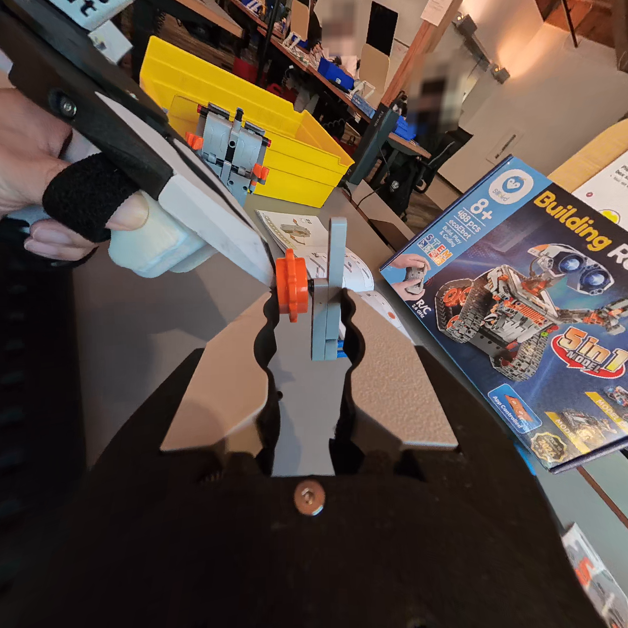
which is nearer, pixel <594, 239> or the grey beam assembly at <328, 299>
grey beam assembly at <328, 299>
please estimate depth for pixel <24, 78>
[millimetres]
90
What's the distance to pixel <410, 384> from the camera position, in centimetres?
7.8
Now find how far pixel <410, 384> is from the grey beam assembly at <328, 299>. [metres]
0.079
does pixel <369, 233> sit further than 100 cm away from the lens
No.
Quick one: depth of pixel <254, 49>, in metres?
3.634
